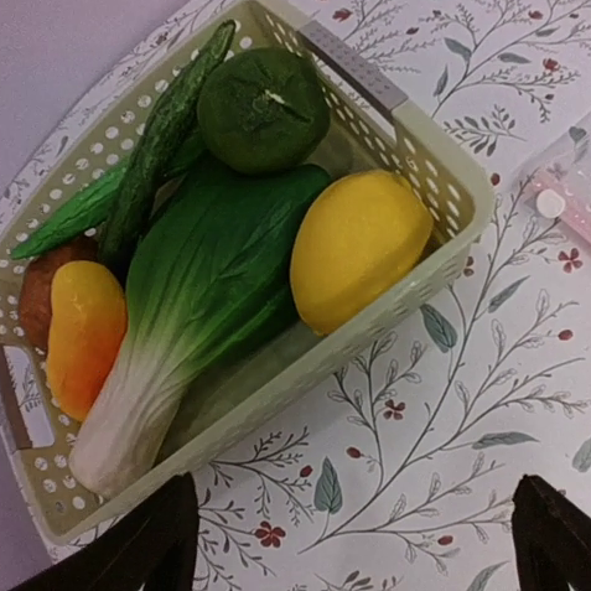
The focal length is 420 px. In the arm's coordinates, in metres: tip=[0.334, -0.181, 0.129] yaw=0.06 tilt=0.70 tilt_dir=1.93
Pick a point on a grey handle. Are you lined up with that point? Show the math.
Grey handle: pixel (364, 77)
Going straight down, the gripper lands at: (414, 435)
Offset right in the image ≈ -0.006 m
Offset up in the image ≈ 0.160 m
Image right, in the arm's axes = (cos(yaw), sin(yaw)) = (cos(0.06), sin(0.06)) = (0.998, 0.060)
Image up, in the arm's axes = (-sin(yaw), cos(yaw)) = (-0.060, 0.998)
Move = offset right × image right + offset up × image up = -0.006 × (0.998, 0.060) + 0.160 × (-0.060, 0.998) = (-0.016, 0.159) m
New position = tip + move = (0.334, -0.181) + (-0.016, 0.159) = (0.318, -0.022) m
Length of the move = √((-0.016)² + 0.159²) = 0.160 m
Lined up (within 0.02 m)? 0.160 ≥ 0.02, so no
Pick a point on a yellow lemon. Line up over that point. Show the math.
Yellow lemon: pixel (364, 232)
Going straight down, the gripper lands at: (414, 435)
Offset right in the image ≈ -0.013 m
Offset up in the image ≈ 0.092 m
Image right, in the arm's axes = (cos(yaw), sin(yaw)) = (cos(0.06), sin(0.06)) = (0.998, 0.060)
Image up, in the arm's axes = (-sin(yaw), cos(yaw)) = (-0.060, 0.998)
Move = offset right × image right + offset up × image up = -0.013 × (0.998, 0.060) + 0.092 × (-0.060, 0.998) = (-0.018, 0.091) m
New position = tip + move = (0.334, -0.181) + (-0.018, 0.091) = (0.316, -0.090) m
Length of the move = √((-0.018)² + 0.091²) = 0.093 m
Lined up before moving (within 0.02 m)? 0.093 ≥ 0.02, so no
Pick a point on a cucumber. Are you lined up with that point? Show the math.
Cucumber: pixel (172, 117)
Going straight down, the gripper lands at: (414, 435)
Offset right in the image ≈ -0.122 m
Offset up in the image ≈ 0.173 m
Image right, in the arm's axes = (cos(yaw), sin(yaw)) = (cos(0.06), sin(0.06)) = (0.998, 0.060)
Image up, in the arm's axes = (-sin(yaw), cos(yaw)) = (-0.060, 0.998)
Move = offset right × image right + offset up × image up = -0.122 × (0.998, 0.060) + 0.173 × (-0.060, 0.998) = (-0.132, 0.165) m
New position = tip + move = (0.334, -0.181) + (-0.132, 0.165) = (0.202, -0.016) m
Length of the move = √((-0.132)² + 0.165²) = 0.211 m
Lined up (within 0.02 m)? 0.211 ≥ 0.02, so no
